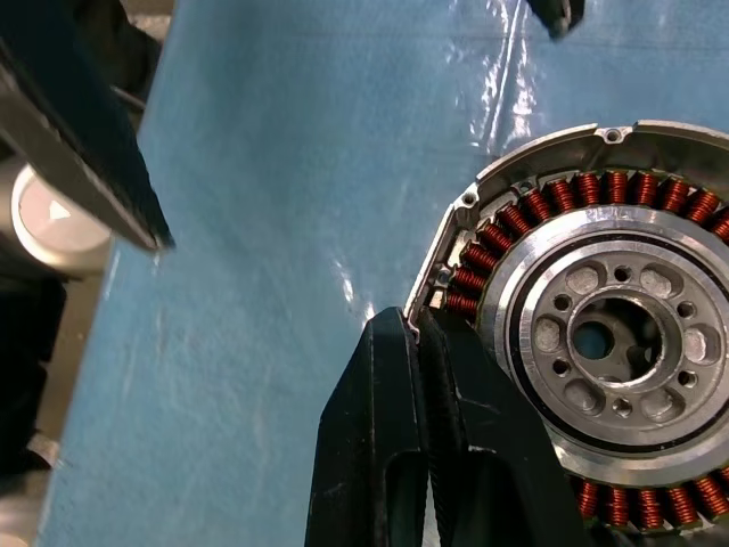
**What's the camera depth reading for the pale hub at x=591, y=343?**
The distance between the lens and the pale hub at x=591, y=343 is 10.9 centimetres.

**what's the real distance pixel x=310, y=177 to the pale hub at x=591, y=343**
Pixel x=310, y=177 and the pale hub at x=591, y=343 sit about 10.1 centimetres from each other.

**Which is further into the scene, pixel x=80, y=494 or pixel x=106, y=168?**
Comparing how far pixel x=80, y=494 and pixel x=106, y=168 are from the camera, the farther is pixel x=80, y=494.

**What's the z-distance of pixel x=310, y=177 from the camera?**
Pixel x=310, y=177 is at a depth of 15.5 centimetres.

